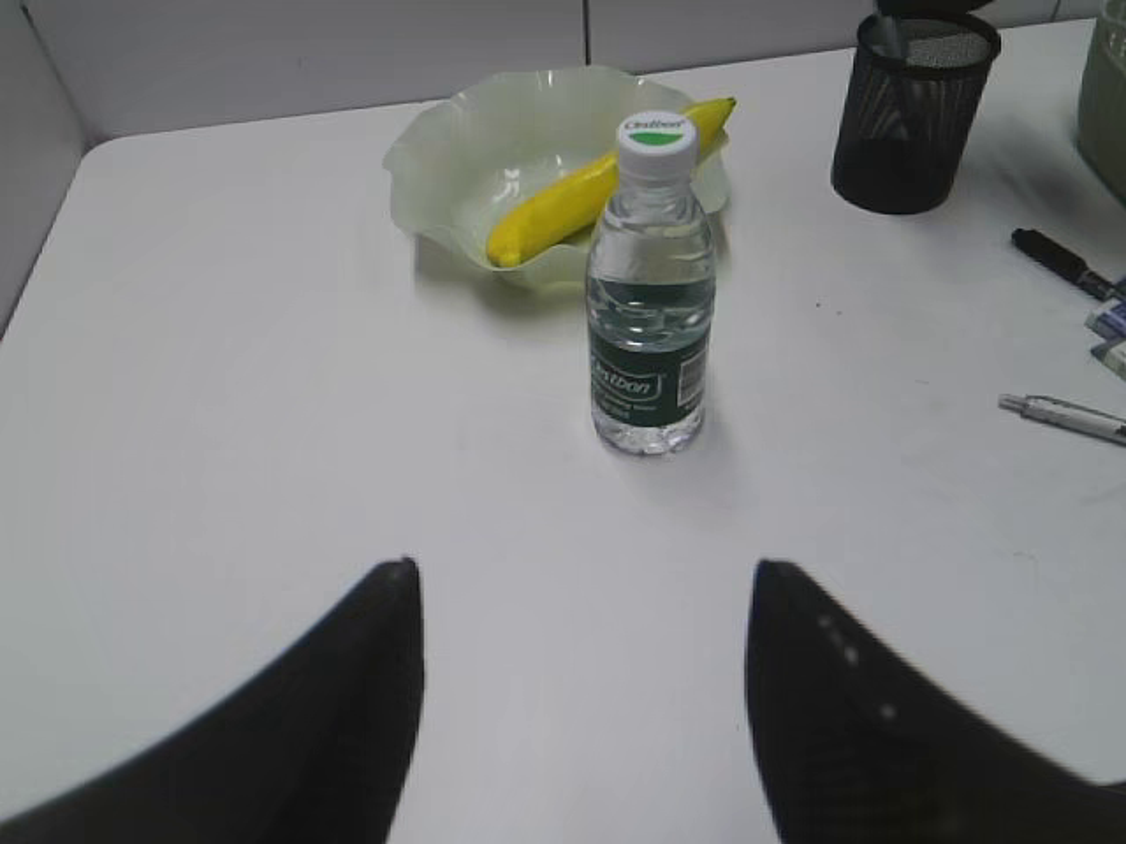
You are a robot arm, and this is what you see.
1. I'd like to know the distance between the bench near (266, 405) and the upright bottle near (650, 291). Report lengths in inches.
9.4
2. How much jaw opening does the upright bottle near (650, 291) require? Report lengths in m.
0.055
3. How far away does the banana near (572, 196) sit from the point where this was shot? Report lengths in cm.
53.7
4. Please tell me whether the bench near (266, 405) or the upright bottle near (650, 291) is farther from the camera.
bench
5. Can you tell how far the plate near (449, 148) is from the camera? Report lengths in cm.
58.6
